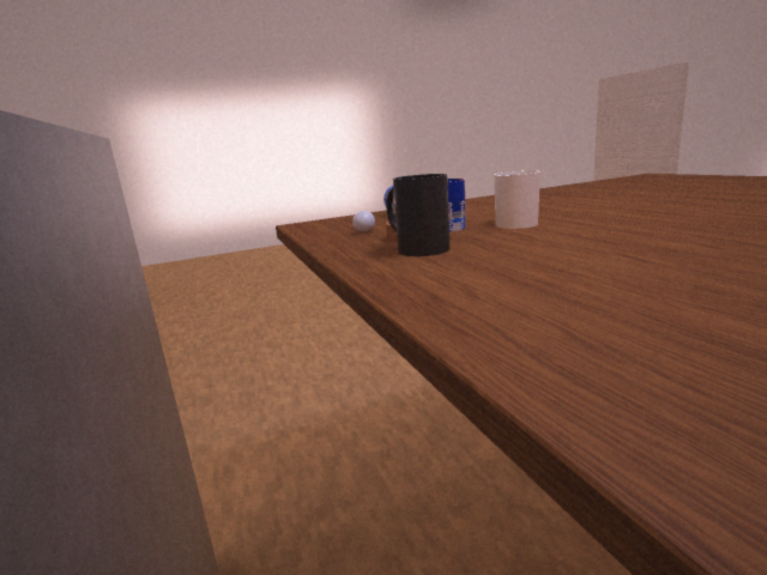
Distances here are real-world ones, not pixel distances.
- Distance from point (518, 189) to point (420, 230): 21.6cm
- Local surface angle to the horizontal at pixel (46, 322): 90°
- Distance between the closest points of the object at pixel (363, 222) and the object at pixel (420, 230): 10.8cm
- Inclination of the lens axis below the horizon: 17°
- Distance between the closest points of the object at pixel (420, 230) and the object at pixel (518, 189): 14.1cm
